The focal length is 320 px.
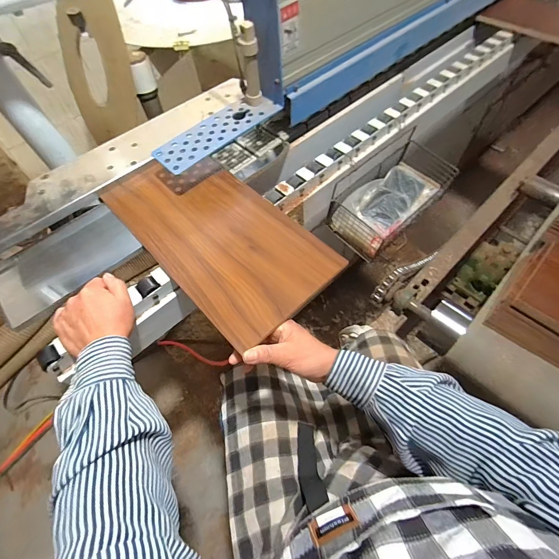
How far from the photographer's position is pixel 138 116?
970 mm

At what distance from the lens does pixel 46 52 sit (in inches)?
64.01

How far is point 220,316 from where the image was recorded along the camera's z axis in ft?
1.33

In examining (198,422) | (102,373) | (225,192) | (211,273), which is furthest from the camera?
(198,422)

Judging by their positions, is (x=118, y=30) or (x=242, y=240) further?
(x=118, y=30)

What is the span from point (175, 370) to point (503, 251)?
1.33 meters

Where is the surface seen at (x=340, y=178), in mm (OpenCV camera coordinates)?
(115, -192, 600)

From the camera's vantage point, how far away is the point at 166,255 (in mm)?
460

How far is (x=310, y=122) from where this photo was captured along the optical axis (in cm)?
63.0

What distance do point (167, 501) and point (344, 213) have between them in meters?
0.53

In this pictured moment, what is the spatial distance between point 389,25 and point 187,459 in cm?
138.9

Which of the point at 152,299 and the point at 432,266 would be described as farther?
the point at 432,266

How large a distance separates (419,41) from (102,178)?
745mm

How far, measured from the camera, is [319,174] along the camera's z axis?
56.2 centimetres

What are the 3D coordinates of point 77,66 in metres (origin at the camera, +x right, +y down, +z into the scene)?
(-0.672, -0.708, 1.050)

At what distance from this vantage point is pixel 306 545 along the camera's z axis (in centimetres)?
27.6

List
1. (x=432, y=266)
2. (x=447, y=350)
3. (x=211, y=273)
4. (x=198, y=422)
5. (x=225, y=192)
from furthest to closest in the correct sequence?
1. (x=198, y=422)
2. (x=432, y=266)
3. (x=447, y=350)
4. (x=225, y=192)
5. (x=211, y=273)

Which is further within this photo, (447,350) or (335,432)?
(447,350)

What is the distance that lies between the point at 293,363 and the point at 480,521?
0.713 feet

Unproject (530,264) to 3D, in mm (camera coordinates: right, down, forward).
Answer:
(526, -31, 662)

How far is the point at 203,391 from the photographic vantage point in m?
1.28

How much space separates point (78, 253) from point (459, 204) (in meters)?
1.82

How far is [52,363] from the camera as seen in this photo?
16.08 inches
